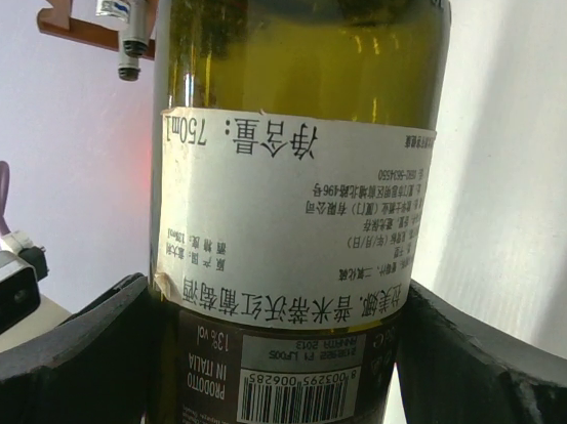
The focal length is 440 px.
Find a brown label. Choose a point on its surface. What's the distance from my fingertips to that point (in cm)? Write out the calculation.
Where the fingertips would meet: at (275, 284), depth ≈ 15.0 cm
Brown label: at (283, 393), depth ≈ 9.9 cm
Ahead = object depth − fingertip depth = 9.9 − 15.0 = -5.1 cm
Right of the fingertips ≈ 0.2 cm
Down from the fingertips ≈ 1.9 cm
Distance = √(ahead² + right² + down²) = √((-5.1)² + 0.2² + 1.9²) = 5.4 cm
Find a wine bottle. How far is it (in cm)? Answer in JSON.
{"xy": [301, 68], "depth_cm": 8.7}
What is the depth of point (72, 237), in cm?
84.3
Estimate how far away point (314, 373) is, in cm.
9.9
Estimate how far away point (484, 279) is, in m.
0.208
